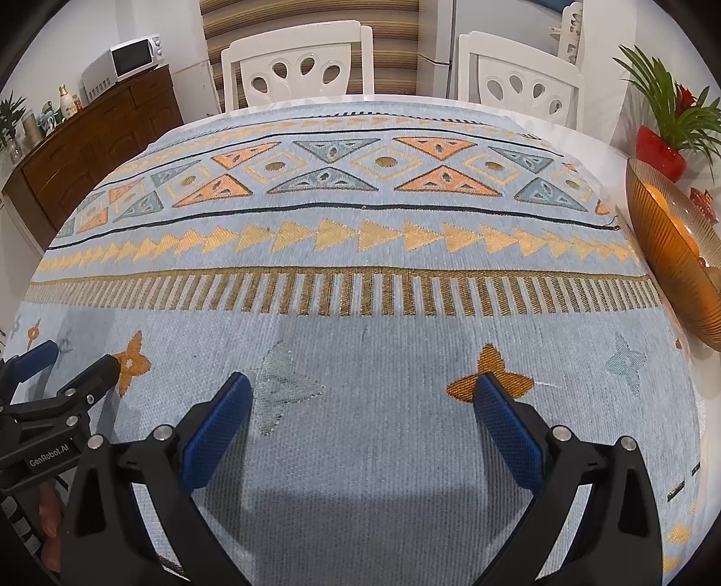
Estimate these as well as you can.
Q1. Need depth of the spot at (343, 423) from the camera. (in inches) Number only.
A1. 4.2

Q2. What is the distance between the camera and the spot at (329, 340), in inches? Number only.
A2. 5.1

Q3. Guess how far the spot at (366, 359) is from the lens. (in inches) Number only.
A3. 4.9

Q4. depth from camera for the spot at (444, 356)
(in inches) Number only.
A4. 4.8

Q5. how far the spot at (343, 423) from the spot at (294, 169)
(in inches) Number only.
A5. 8.1

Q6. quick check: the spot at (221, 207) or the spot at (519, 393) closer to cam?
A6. spot at (519, 393)

